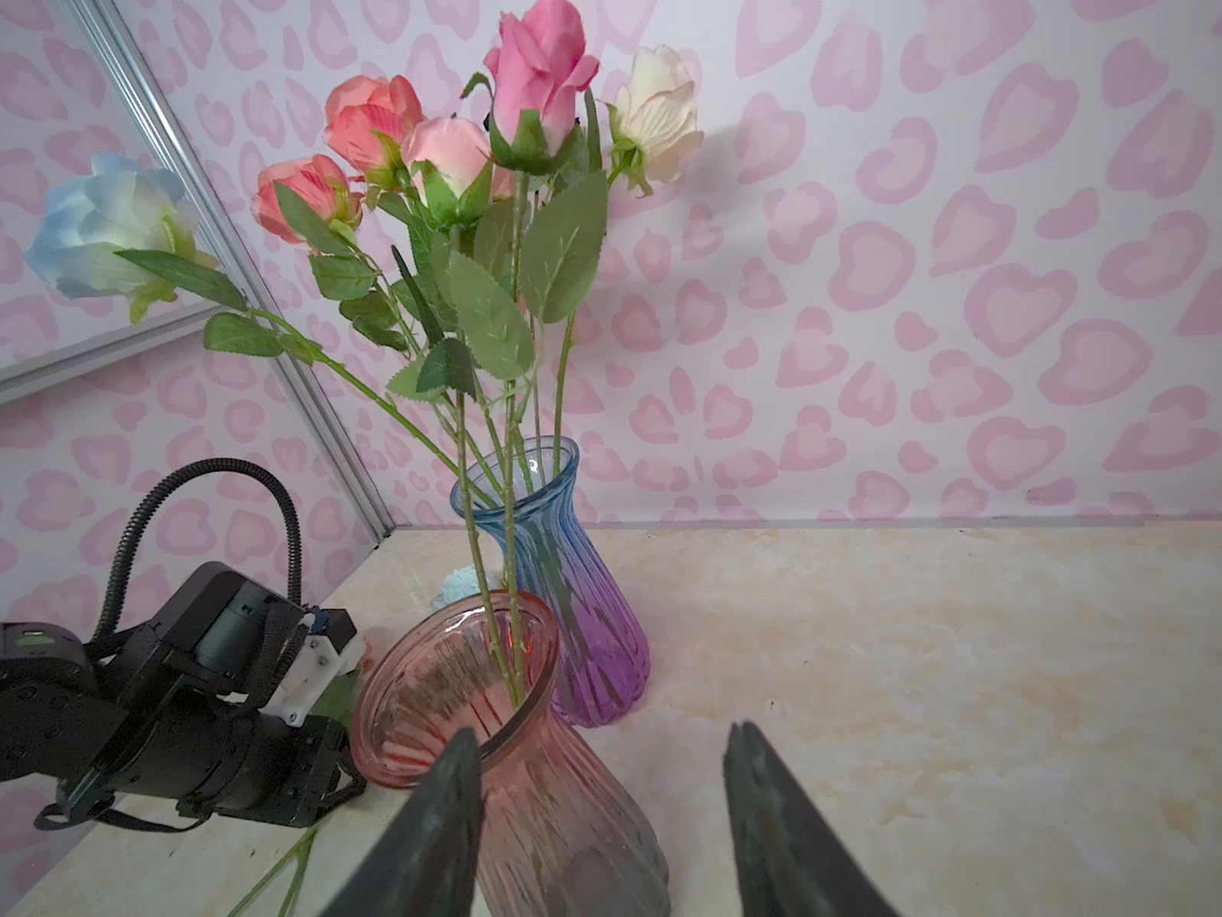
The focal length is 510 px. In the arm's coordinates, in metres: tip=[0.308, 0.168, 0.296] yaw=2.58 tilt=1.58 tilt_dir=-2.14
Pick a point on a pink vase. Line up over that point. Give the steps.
Pink vase: at (572, 857)
Going straight down, the gripper lands: below the image
Error right in the image: about -0.069 m
Error up in the image: about 0.084 m
Image right, in the arm's axes = (cos(yaw), sin(yaw)) = (cos(2.58), sin(2.58)) = (-0.846, 0.533)
Image up, in the arm's axes = (-sin(yaw), cos(yaw)) = (-0.533, -0.846)
Move = error right * image right + error up * image up = -0.069 * (-0.846, 0.533) + 0.084 * (-0.533, -0.846) = (0.014, -0.108) m
Goal = tip + move = (0.308, 0.168) + (0.014, -0.108) = (0.322, 0.060) m
Distance to move = sqrt(0.014^2 + (-0.108)^2) = 0.109 m
Lined up already (within 0.02 m)? 0.109 >= 0.02, so no
